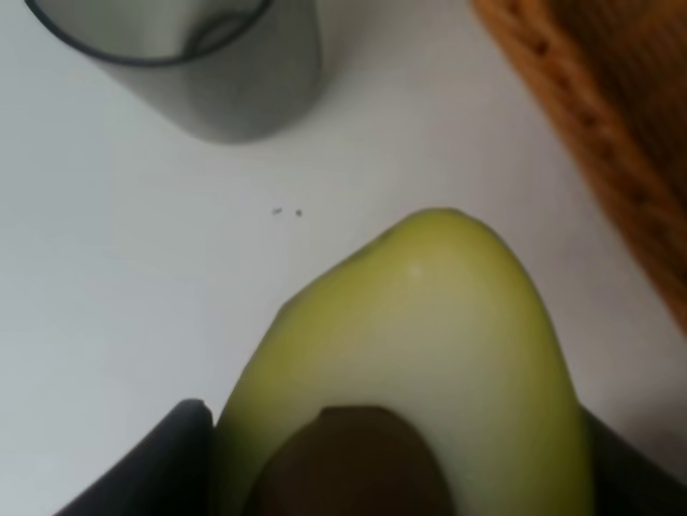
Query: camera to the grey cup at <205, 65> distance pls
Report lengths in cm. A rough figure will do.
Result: It's roughly 17 centimeters from the lens.
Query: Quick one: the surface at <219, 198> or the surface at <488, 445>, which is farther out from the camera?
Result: It's the surface at <219, 198>.
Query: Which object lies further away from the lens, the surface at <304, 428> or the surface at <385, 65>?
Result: The surface at <385, 65> is the farther one.
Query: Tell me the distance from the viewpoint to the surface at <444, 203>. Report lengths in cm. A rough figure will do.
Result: Close to 26 centimeters.
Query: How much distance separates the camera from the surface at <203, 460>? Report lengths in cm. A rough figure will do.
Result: It's about 11 centimeters away.
